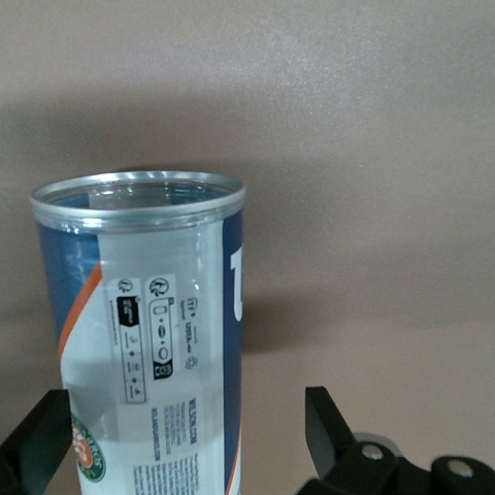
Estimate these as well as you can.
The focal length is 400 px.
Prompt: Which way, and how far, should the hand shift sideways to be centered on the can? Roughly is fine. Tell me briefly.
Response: I'd say 1 cm to the left.

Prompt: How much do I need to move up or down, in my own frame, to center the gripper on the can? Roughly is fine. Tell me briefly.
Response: I'd say 3 cm up.

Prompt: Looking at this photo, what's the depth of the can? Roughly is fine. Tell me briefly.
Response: Close to 13 cm.

